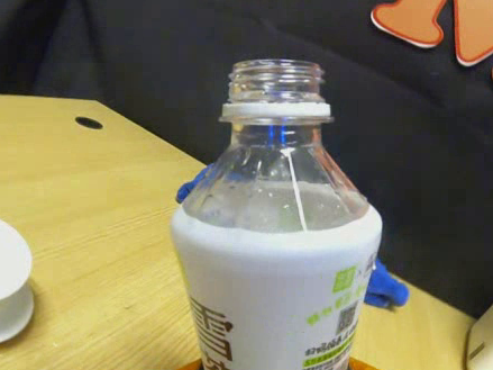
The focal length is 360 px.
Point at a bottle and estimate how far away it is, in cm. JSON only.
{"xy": [275, 227], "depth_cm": 8.2}
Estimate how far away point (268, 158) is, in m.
0.095
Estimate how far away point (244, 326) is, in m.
0.089
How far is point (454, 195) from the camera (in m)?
0.489
